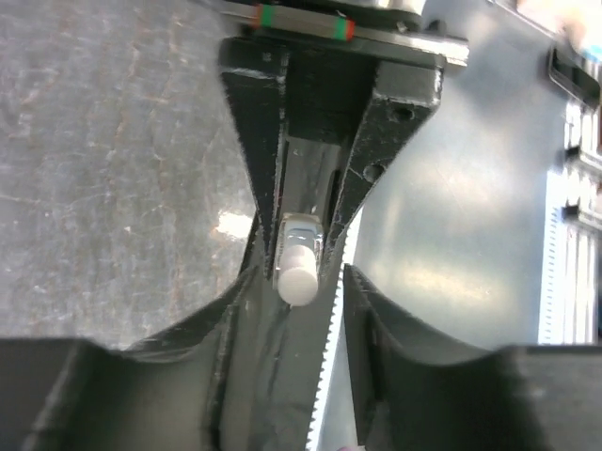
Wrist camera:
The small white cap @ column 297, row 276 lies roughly 13mm from the fingertips.
